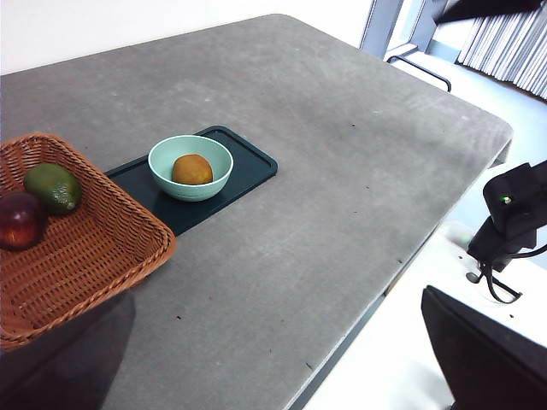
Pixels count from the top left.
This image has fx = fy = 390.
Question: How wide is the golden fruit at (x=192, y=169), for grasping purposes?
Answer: roughly 2.2 inches

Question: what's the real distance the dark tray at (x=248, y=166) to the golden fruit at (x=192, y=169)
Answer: roughly 4.9 inches

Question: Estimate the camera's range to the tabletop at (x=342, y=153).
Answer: roughly 29.4 inches

